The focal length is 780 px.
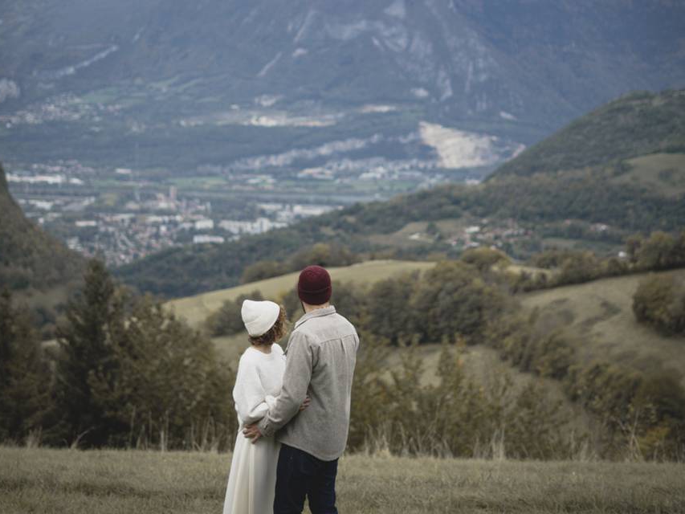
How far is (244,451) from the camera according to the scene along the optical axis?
17.7 ft

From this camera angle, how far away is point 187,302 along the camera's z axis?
55.9 m

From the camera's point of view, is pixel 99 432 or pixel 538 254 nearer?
pixel 99 432

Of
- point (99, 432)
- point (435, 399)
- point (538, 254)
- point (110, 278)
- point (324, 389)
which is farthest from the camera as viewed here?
point (538, 254)

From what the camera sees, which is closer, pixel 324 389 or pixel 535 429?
pixel 324 389

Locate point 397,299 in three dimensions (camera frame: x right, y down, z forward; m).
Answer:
(2.94, 2.32, 42.30)

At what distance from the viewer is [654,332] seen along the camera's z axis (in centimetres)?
3052

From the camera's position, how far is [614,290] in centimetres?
3616

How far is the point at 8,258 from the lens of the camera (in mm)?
64471

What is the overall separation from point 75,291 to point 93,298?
46.8 m

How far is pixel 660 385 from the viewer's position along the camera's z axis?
22410mm

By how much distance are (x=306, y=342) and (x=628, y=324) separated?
2949cm

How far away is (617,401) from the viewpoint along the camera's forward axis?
22.6m

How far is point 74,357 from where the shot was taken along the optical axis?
18044 mm

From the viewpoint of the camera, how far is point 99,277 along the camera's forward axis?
19.0m

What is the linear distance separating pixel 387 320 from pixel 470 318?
497 centimetres

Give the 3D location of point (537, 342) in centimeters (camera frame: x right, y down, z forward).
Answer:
(783, 343, 3154)

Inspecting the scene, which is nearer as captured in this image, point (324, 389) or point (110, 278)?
point (324, 389)

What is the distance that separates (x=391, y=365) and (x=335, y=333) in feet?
95.4

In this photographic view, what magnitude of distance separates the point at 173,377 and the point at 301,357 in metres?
9.85

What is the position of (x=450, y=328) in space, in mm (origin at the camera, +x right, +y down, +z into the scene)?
(5363, 3517, 38843)

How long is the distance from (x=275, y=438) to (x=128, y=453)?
15.8ft

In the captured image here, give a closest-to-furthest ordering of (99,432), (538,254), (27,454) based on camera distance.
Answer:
(27,454) < (99,432) < (538,254)
